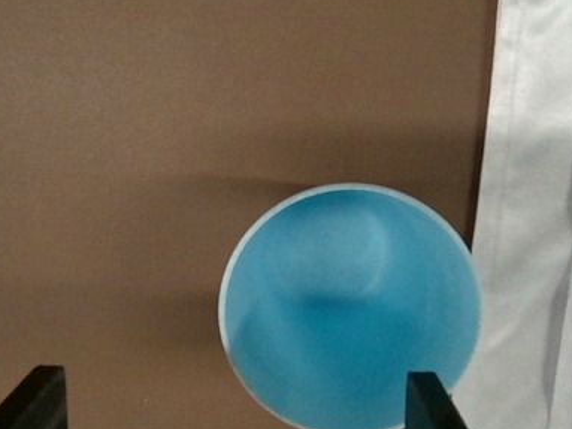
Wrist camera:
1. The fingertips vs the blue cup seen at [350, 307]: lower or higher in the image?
lower
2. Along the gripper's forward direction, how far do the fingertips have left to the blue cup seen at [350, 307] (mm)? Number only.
84
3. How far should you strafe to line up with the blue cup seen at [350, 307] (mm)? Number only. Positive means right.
43
